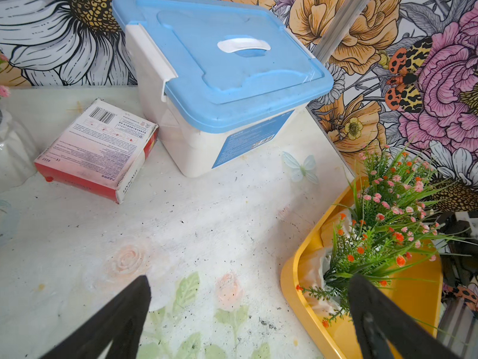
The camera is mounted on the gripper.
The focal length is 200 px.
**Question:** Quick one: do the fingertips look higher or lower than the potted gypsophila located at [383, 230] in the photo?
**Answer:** Lower.

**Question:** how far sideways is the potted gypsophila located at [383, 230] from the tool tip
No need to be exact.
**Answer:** Right: 18 cm.

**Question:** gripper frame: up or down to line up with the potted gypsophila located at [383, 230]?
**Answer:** Down.

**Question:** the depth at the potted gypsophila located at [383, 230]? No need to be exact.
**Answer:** 27 cm.

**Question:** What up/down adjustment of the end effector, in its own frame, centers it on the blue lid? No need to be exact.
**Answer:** Up: 8 cm.

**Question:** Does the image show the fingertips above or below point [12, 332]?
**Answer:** Above.

